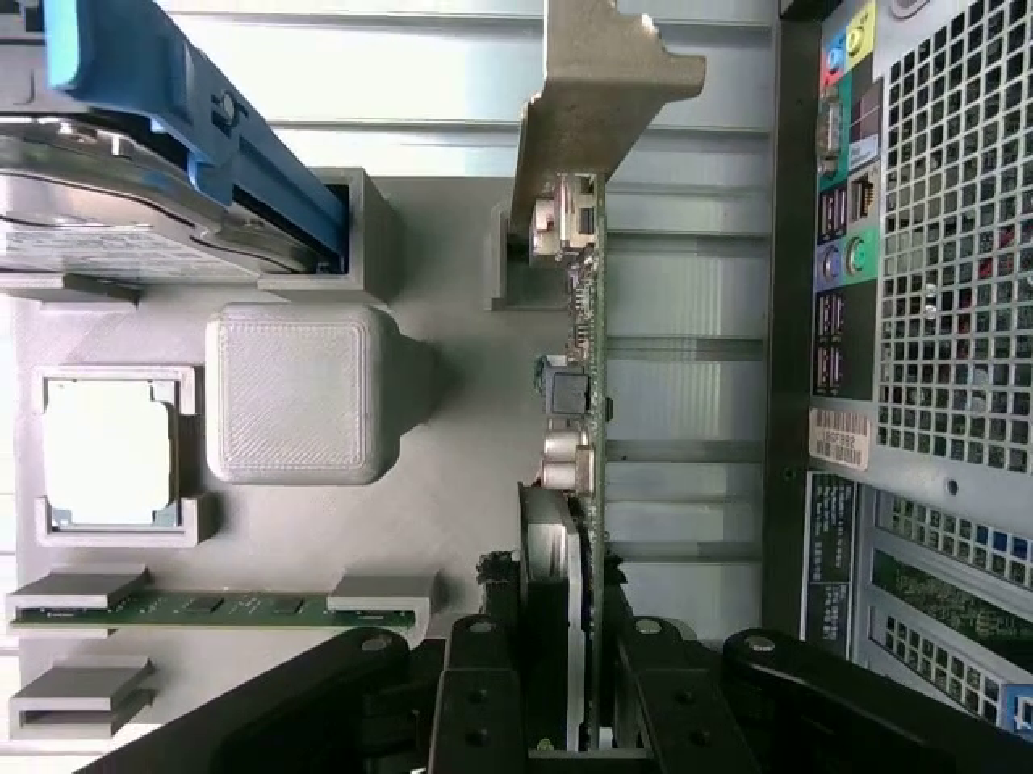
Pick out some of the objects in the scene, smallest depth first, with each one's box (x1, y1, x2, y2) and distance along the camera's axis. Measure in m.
1. gray plastic box: [205, 303, 433, 485]; 0.097 m
2. hard drive: [0, 114, 326, 284]; 0.112 m

